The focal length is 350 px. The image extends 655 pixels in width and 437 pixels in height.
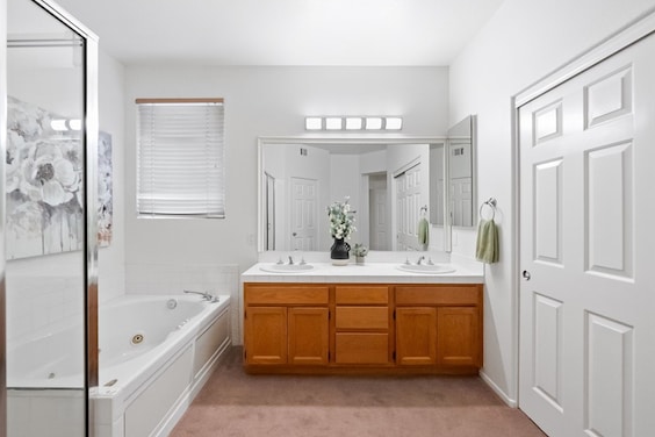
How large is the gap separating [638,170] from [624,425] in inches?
41.5

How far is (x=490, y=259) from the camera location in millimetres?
2359

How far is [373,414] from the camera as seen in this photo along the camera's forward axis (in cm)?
214

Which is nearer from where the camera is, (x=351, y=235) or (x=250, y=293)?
(x=250, y=293)

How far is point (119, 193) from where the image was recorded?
3.09 m

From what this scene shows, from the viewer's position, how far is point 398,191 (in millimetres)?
3174

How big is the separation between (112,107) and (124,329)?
6.22 ft

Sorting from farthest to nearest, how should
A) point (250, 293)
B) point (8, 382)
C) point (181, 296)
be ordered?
point (181, 296)
point (250, 293)
point (8, 382)

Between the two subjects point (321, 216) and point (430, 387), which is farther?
point (321, 216)

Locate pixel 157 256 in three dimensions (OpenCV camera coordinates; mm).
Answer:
(-1580, 350, 3184)

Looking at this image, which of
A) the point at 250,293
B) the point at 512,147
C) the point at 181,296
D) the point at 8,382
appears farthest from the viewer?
the point at 181,296

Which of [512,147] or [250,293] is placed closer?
[512,147]

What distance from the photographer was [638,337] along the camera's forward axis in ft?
4.53

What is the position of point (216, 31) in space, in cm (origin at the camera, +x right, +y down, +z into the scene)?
(-83, -140, 258)

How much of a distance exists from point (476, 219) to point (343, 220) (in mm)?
1109

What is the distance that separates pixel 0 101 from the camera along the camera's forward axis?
1100mm

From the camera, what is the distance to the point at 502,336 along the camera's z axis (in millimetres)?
2335

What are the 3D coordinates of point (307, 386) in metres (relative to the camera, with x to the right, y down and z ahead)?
(-0.15, 1.21, 2.49)

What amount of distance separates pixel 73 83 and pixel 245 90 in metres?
1.83

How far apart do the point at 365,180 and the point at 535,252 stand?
1.55 metres

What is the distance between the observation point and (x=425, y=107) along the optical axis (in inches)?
127

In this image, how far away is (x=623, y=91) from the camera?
1.45 metres

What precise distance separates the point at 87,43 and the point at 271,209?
6.20 ft
